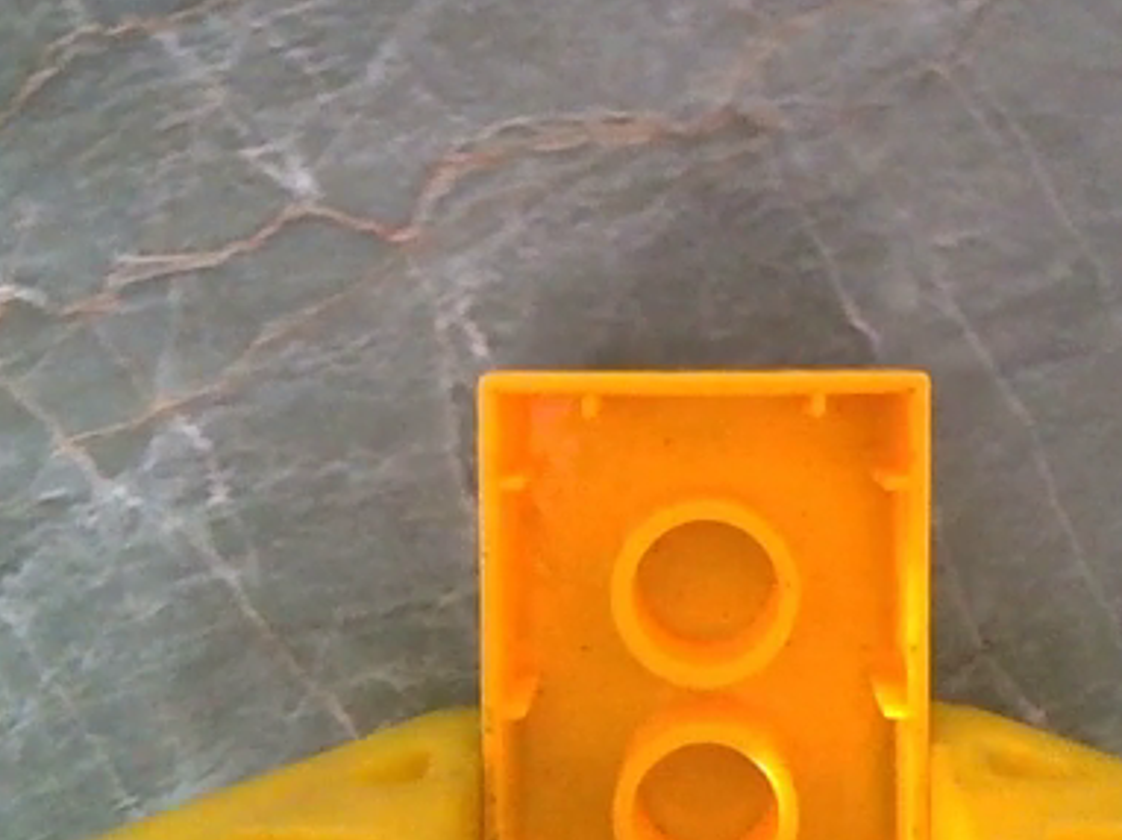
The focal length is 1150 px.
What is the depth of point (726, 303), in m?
0.09
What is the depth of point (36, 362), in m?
0.09
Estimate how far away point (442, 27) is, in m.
0.09
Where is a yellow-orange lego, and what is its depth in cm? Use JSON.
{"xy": [706, 715], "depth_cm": 8.7}
